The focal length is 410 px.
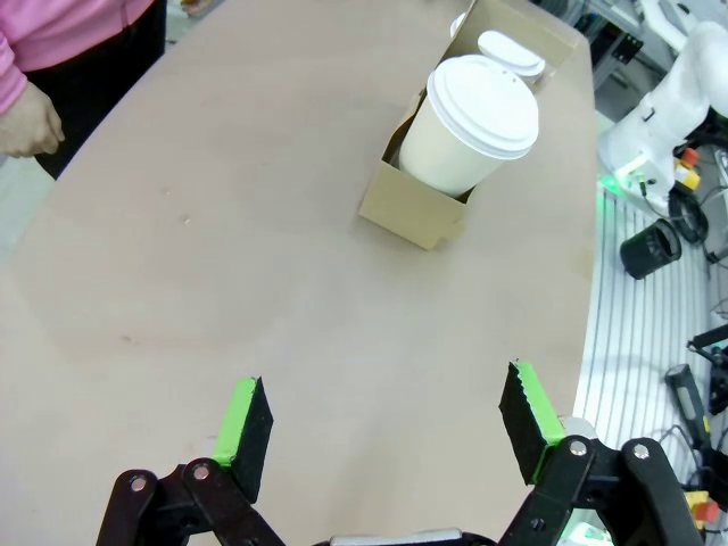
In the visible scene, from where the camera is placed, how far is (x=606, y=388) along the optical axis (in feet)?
1.867

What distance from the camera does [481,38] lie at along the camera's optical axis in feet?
0.888

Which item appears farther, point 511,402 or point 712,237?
point 712,237

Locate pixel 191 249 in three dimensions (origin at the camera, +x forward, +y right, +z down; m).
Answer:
(0.363, -0.161, -0.027)

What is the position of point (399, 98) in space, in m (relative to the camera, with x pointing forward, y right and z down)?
(0.487, 0.046, -0.229)

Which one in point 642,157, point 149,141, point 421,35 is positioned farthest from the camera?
point 642,157

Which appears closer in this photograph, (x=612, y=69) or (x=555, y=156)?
(x=555, y=156)

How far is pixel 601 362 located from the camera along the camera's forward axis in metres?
0.584

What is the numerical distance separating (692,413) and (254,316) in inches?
30.03

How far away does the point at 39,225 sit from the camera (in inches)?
13.09

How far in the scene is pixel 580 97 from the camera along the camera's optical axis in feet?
1.962

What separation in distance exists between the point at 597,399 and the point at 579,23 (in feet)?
7.495

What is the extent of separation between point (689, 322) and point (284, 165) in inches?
33.59

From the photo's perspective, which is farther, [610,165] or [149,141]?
[610,165]

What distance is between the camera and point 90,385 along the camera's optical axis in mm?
298

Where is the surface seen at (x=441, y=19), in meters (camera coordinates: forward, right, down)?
(0.585, 0.130, -0.431)

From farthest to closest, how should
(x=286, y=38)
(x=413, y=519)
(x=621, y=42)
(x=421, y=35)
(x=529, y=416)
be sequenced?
1. (x=621, y=42)
2. (x=421, y=35)
3. (x=286, y=38)
4. (x=413, y=519)
5. (x=529, y=416)

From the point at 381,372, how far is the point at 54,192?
1.280 ft

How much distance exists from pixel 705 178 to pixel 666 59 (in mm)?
2163

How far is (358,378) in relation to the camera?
1.164ft

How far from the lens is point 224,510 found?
7.7 cm

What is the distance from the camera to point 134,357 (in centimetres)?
31.7
